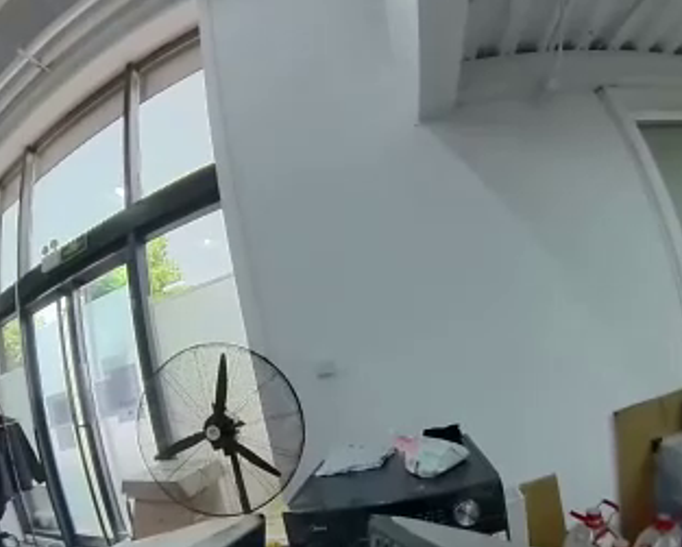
[request] Distance of the floor fan at pixel x=221, y=428 from the lens? (in metres) Tell me briefly.
[reply] Around 1.45 meters.
[request] From the camera, how far is the washing machine at pixel x=408, y=491? (in metres) Answer in a sentence.
[reply] I'd say 0.82 meters.
[request] what is distance of the small round dial at pixel x=467, y=515 to the camera
(in metres) Tell me briefly.
[reply] Maybe 0.73 meters.
[request] How far from the camera would you say the surface at x=18, y=508 is? (in metres) Tell me briefly.
[reply] 2.37 meters.
